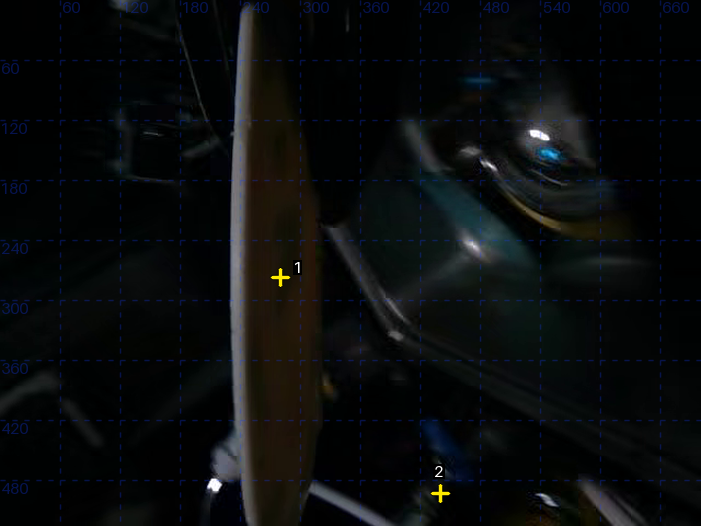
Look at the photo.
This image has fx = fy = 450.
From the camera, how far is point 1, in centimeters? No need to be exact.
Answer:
About 7 cm.
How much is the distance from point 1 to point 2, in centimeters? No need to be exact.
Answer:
They're about 50 cm apart.
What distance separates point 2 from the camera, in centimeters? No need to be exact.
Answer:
About 49 cm from the camera.
